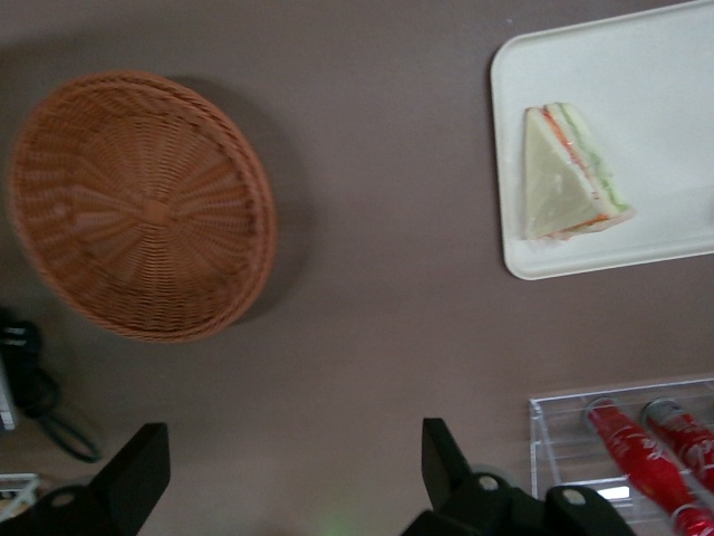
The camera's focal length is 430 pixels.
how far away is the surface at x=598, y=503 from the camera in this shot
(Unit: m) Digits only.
0.096
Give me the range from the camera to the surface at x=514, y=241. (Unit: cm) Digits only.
51.0
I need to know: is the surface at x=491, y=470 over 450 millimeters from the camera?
Yes.
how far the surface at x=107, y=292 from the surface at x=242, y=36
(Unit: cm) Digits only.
33.6
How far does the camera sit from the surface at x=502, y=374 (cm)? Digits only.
57.1
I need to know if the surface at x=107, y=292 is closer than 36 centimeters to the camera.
No.
